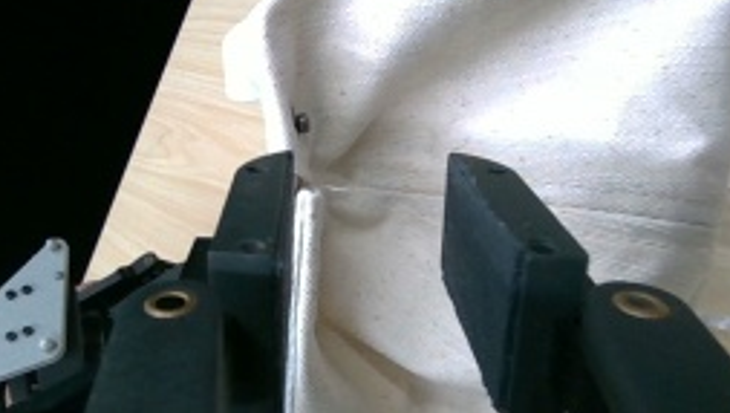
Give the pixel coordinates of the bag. (555, 36)
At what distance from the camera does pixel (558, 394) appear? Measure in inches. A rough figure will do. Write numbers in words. three inches
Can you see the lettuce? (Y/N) N
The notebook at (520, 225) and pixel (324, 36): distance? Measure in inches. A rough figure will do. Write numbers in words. can't see any notebook
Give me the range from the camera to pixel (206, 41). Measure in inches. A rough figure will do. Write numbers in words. twenty-two inches
